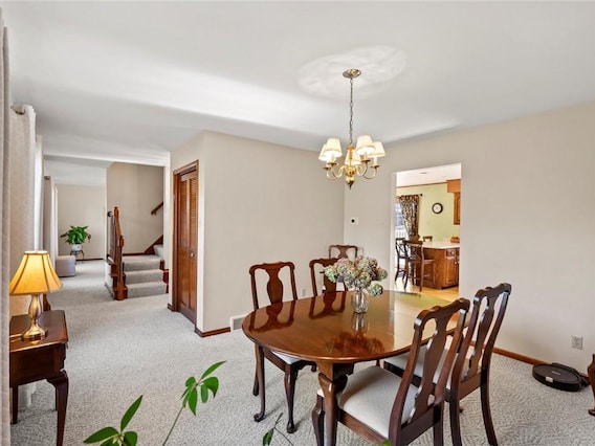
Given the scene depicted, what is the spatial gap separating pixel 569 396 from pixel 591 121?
2.29 meters

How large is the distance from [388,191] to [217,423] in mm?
3480

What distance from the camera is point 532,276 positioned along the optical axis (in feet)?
10.5

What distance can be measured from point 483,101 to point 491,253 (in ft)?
5.25

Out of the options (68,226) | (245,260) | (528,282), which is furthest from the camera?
(68,226)

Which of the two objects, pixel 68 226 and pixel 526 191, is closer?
pixel 526 191

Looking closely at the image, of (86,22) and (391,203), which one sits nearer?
(86,22)

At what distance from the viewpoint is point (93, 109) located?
2928 mm

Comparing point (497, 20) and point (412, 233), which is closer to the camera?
point (497, 20)

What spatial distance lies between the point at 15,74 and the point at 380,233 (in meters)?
4.19

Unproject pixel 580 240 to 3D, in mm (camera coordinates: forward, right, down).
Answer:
(2933, 2508, 153)

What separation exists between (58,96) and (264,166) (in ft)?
7.36

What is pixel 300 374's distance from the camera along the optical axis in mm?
2818

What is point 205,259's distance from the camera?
12.0 feet

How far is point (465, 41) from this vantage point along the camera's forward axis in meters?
1.91

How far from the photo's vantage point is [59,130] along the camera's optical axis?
361 cm

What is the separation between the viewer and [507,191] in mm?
3354

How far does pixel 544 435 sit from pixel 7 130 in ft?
10.9

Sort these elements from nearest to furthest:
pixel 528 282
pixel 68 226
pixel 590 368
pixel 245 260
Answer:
1. pixel 590 368
2. pixel 528 282
3. pixel 245 260
4. pixel 68 226

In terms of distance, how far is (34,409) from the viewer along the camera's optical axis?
2.16 metres

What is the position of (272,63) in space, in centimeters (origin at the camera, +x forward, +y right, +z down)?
(213, -17, -108)

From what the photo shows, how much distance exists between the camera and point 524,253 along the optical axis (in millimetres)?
3255

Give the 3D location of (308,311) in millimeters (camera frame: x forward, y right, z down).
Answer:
(2273, 75, 632)
